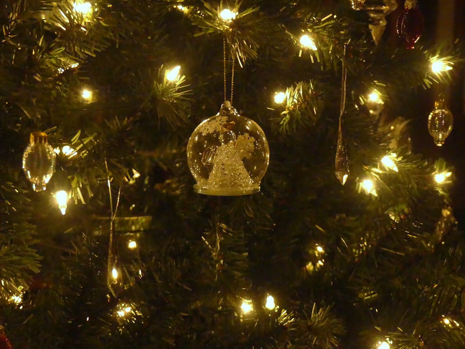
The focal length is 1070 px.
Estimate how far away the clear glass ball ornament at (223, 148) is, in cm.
101.4
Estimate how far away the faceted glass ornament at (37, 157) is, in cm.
95.8
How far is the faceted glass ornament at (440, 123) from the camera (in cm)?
112.8
